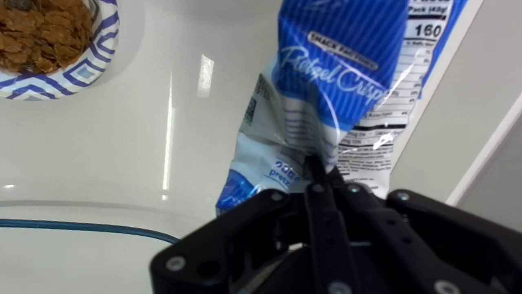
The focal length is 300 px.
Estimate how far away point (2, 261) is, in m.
0.380
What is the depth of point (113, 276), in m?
0.445
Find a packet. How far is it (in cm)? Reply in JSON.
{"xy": [336, 95], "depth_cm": 12.0}
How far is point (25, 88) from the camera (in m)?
0.251
